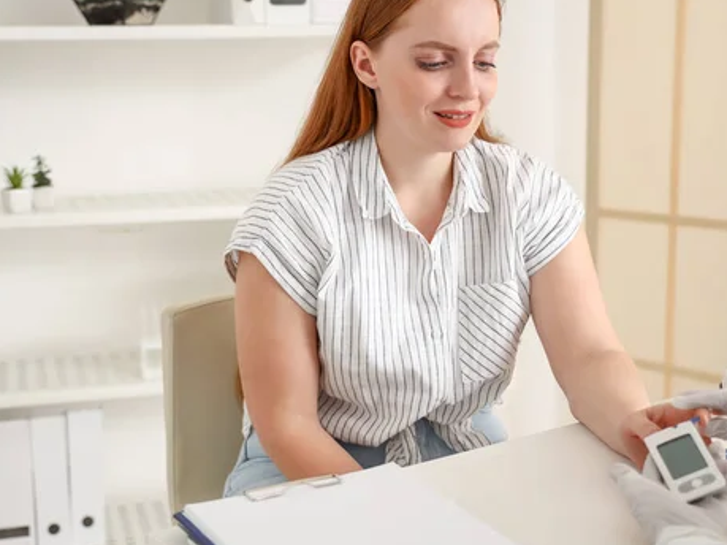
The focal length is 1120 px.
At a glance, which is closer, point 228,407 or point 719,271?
point 228,407

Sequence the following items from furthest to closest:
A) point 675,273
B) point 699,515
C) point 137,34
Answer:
point 675,273, point 137,34, point 699,515

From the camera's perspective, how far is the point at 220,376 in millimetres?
1712

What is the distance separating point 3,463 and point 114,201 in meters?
0.62

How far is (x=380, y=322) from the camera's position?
5.01 feet

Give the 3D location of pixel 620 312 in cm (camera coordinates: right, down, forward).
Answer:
(66, 10, 288)

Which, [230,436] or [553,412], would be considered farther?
[553,412]

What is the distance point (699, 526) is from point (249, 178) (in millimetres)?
1875

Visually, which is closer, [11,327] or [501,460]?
[501,460]

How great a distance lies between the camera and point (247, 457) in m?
1.60

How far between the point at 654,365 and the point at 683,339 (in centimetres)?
11

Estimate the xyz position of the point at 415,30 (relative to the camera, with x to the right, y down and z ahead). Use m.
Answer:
(0.07, -0.32, 1.47)

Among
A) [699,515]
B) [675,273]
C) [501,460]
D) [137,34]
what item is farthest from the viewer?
[675,273]

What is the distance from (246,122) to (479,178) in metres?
1.16

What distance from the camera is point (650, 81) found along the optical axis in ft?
8.91

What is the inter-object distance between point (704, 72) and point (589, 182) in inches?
16.5

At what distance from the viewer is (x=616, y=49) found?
2.77m

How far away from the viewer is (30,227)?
93.4 inches

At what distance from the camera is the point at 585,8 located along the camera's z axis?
2.82 meters

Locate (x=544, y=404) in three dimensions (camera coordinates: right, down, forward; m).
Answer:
(0.49, 0.36, 3.08)

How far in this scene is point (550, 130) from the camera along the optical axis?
9.71ft

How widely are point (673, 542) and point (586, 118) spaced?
81.1 inches

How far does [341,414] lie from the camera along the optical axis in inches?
61.8
